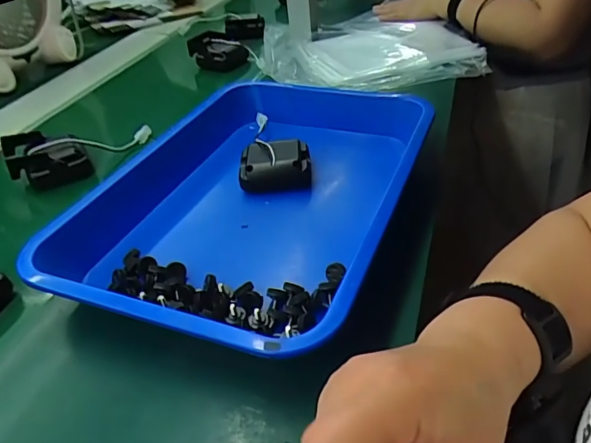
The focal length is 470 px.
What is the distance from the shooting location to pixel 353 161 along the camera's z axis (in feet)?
1.721

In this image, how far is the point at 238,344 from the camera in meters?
0.290

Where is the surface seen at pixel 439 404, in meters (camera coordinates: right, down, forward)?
(0.054, 0.069, 0.174)

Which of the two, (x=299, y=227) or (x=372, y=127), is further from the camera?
(x=372, y=127)

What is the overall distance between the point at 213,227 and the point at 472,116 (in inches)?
23.62

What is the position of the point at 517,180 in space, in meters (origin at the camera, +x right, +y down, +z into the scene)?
(0.464, -0.087, 0.959)

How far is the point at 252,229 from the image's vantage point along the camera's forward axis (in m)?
0.503

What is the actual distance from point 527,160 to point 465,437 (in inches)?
35.17

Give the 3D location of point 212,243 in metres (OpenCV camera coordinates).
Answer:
(-0.090, 0.024, 0.522)

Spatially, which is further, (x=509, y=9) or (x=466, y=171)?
(x=466, y=171)

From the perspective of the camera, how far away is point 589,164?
106.0cm

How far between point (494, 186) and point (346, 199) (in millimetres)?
580

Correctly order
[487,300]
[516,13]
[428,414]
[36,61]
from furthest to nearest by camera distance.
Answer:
[36,61] → [516,13] → [487,300] → [428,414]

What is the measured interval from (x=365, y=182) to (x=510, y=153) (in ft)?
1.834

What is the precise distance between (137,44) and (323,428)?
89.4 centimetres

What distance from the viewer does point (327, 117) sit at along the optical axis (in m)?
0.573

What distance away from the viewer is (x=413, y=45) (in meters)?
0.755

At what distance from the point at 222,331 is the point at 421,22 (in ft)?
2.369

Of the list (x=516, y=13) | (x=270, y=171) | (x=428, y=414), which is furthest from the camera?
(x=516, y=13)

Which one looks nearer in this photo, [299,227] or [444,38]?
[299,227]

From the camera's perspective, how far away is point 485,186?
94.0 cm

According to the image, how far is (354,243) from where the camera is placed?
0.499 metres

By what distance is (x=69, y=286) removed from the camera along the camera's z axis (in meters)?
0.345
